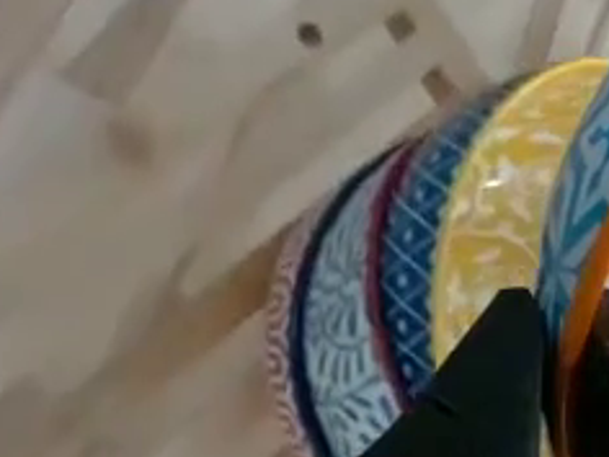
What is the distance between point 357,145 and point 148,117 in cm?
11.6

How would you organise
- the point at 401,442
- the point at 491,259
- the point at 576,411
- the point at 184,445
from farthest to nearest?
1. the point at 184,445
2. the point at 491,259
3. the point at 576,411
4. the point at 401,442

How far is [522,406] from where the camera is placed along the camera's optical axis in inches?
2.86

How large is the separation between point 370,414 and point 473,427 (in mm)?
107

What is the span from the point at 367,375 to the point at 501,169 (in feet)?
0.164

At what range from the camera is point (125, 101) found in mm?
439

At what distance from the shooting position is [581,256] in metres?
0.088

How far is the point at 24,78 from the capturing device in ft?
1.382

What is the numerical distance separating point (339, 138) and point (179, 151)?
0.091 metres

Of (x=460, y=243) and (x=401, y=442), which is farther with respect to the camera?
(x=460, y=243)

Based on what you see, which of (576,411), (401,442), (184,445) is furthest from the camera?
(184,445)

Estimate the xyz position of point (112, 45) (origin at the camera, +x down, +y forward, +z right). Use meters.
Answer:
(-0.090, 0.440, -0.091)

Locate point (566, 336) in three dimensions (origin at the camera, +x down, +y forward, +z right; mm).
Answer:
(12, 89, 28)

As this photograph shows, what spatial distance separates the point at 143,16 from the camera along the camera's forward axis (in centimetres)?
44.9

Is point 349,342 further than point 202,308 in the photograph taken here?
No

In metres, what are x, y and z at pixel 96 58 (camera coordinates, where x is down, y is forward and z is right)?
(-0.083, 0.436, -0.097)

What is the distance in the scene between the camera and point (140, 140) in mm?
438

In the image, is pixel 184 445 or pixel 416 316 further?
pixel 184 445

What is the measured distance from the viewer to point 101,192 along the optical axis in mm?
427

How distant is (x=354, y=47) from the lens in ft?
1.634

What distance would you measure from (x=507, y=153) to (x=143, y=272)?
0.935 ft

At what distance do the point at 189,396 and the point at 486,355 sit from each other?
1.181 ft

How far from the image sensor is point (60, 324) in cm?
41.1
